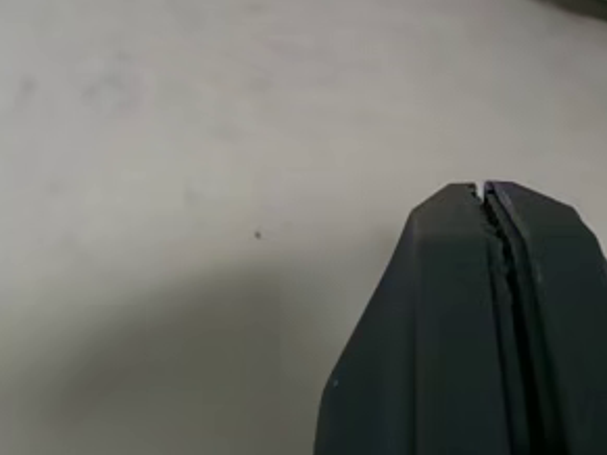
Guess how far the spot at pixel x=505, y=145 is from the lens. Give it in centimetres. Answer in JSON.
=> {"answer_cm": 14.3}
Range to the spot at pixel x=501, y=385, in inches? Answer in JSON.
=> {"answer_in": 2.5}
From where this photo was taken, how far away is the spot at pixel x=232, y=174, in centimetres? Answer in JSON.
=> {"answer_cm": 13.9}
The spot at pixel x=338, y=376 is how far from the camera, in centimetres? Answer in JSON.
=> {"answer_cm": 7.2}
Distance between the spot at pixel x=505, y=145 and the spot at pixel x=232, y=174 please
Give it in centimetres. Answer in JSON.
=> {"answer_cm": 4.8}
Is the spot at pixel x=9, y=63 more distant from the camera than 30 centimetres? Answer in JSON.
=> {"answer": false}
